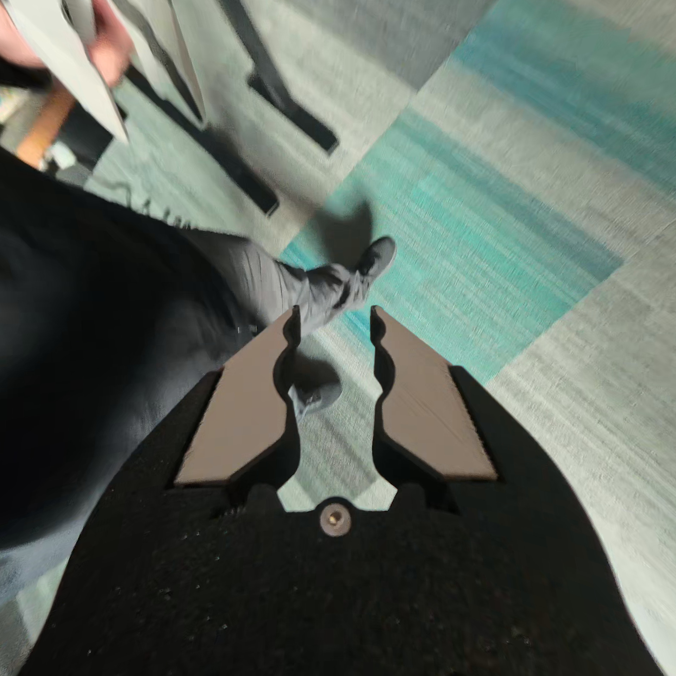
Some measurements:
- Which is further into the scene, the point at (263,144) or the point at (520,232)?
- the point at (263,144)
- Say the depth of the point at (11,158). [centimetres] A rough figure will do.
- ~22cm
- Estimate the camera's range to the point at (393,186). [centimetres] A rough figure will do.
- ~108cm
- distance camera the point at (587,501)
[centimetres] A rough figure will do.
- ~85cm
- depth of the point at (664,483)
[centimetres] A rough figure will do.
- ~80cm
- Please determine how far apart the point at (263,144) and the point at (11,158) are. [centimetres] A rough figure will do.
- ~129cm
